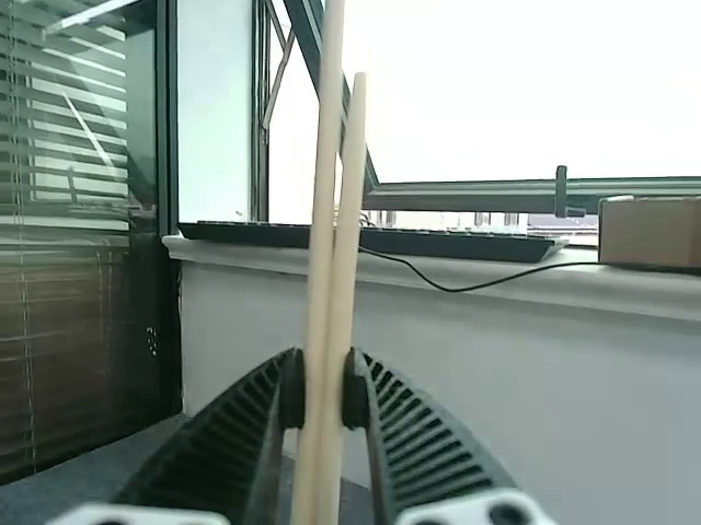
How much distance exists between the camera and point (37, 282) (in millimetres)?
566

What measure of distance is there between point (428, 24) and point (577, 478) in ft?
1.782

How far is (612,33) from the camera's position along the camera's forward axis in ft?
1.726

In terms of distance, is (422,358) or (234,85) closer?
(422,358)

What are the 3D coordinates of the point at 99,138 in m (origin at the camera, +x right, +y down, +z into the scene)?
(-0.324, -0.154, 0.610)

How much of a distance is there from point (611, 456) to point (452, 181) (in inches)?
14.76

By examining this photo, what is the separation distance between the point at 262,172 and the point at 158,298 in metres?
0.245

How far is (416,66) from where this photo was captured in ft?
2.141

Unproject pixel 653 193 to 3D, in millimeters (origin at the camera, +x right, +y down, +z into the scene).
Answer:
(302, -73, 516)

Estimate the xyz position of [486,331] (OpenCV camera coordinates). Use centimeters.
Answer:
(11.0, 6.1, 43.8)

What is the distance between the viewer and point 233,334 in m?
0.628

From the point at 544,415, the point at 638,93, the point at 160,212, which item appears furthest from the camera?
the point at 160,212

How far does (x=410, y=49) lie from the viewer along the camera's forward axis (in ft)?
2.145

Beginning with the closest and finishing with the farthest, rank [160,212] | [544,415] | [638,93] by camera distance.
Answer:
[544,415] → [638,93] → [160,212]

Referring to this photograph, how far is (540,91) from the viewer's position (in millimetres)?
578

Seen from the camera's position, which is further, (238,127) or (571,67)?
(238,127)

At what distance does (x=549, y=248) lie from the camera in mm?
383

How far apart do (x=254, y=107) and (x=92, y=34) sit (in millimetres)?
232

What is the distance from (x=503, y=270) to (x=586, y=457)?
0.164 m

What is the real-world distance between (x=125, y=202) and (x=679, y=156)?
64.7 centimetres

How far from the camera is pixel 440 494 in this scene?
8.1cm

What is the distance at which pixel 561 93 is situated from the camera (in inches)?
22.32
